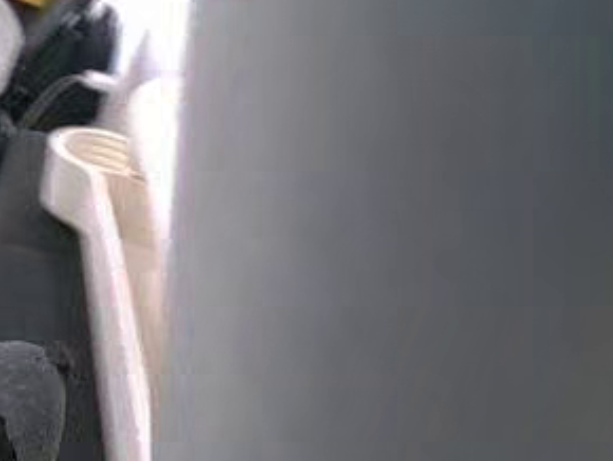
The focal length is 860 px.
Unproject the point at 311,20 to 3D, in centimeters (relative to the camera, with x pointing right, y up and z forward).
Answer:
(0.0, 1.5, 6.1)

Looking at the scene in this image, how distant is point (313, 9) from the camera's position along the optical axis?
61mm

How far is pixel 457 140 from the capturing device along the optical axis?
5.3 cm

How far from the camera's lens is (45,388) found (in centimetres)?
9.1

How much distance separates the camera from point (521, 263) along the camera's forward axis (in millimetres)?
53

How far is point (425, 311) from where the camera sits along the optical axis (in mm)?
53

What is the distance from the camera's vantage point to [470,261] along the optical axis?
5.3cm

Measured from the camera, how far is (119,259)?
15.05 inches

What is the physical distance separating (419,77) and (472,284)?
0.013 meters

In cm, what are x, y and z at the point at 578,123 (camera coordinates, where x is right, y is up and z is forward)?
(1.6, 0.6, 5.1)

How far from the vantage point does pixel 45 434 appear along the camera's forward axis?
89mm

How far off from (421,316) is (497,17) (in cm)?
1.9

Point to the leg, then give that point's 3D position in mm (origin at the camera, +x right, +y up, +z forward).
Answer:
[559,275], at (15, -3, 52)
